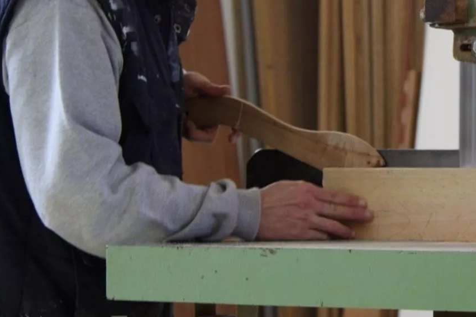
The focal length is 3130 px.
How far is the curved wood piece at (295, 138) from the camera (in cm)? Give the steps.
Opposite edges: (186, 103), (382, 166)
Actual span ≈ 29.8 cm
Span in the image = sqrt((382 - 186)^2 + (166 - 103)^2) = 206 px
Depth = focal length * actual span / span in the image = 3130 * 29.8 / 206 = 452.8 cm
